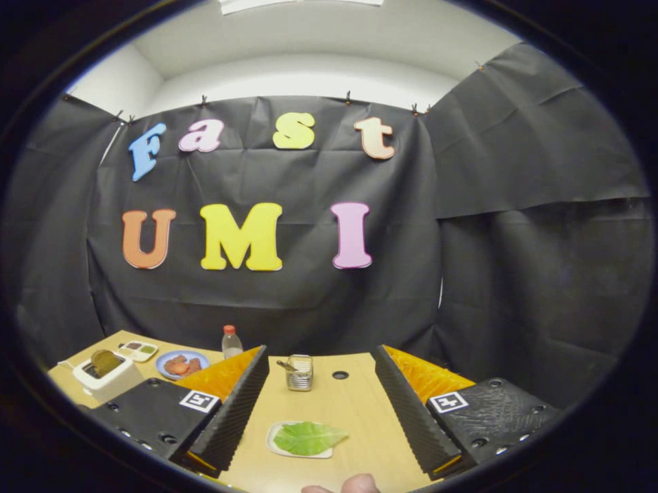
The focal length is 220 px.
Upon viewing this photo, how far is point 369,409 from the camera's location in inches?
16.28

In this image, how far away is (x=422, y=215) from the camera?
91.1 centimetres

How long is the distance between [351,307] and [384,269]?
0.235m

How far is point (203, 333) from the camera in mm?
793

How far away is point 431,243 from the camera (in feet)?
2.975

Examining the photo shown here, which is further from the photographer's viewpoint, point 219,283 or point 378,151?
point 378,151

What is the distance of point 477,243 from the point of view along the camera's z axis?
690 mm

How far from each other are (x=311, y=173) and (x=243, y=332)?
842 millimetres

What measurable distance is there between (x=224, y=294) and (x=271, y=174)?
617mm

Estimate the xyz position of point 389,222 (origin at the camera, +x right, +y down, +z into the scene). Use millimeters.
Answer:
(262, -118, 928)

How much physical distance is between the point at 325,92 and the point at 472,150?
31.34 inches

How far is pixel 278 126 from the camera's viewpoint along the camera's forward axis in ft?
2.855

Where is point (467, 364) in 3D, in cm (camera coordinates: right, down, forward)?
(55.9, 53.8, 62.1)

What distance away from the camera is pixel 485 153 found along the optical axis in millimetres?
571

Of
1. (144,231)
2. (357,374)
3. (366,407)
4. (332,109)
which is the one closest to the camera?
(366,407)

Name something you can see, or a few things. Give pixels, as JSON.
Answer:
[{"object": "person", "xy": [352, 484]}]

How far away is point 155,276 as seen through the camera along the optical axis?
0.763 m

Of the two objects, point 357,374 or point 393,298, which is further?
point 393,298
